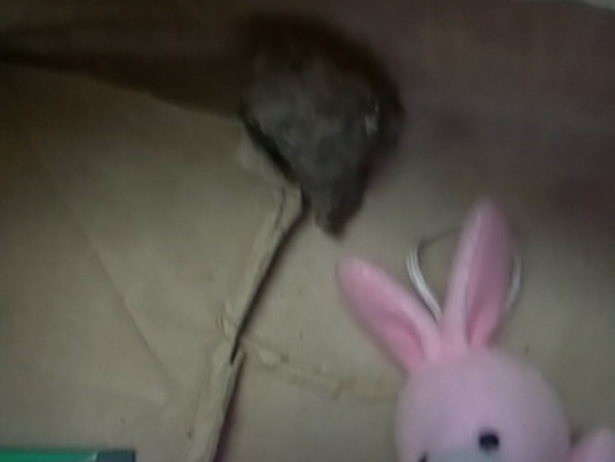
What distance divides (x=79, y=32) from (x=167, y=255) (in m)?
0.06

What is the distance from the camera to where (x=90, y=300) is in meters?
0.17

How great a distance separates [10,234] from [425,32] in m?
0.12

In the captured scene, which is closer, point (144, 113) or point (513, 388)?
point (513, 388)

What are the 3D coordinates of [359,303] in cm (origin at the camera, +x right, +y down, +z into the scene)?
(1.2, 1.7, 14.6)

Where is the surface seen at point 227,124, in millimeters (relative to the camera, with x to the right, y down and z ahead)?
(-22, -28, 169)

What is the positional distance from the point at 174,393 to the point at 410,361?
62 millimetres

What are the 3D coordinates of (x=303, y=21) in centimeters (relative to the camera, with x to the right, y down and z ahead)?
(-0.1, -4.9, 14.7)

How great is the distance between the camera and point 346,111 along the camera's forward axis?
0.435 ft

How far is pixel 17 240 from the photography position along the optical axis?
173 millimetres

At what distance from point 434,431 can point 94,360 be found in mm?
92

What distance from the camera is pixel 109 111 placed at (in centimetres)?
17.6

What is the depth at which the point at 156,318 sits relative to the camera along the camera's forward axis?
0.539 ft

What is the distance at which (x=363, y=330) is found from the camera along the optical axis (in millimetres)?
158

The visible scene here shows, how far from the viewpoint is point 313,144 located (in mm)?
133

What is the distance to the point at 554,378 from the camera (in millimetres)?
146

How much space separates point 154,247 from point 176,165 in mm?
23

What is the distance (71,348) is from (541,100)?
13.5 centimetres

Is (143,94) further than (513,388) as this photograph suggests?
Yes

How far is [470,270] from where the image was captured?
0.441ft
